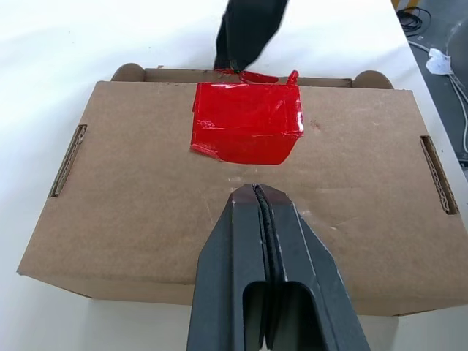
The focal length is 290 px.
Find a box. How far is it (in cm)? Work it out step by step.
Position in the image: (135, 204)
Edges: (57, 175), (452, 197)
Apparent span = √((452 − 57)² + (197 − 175)²) = 396 px
Real span ≈ 15.5 cm
Depth = focal length × real span ÷ apparent span = 290 × 15.5 ÷ 396 = 11.4 cm
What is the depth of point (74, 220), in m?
0.104
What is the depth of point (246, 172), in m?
0.114
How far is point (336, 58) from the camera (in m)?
0.249
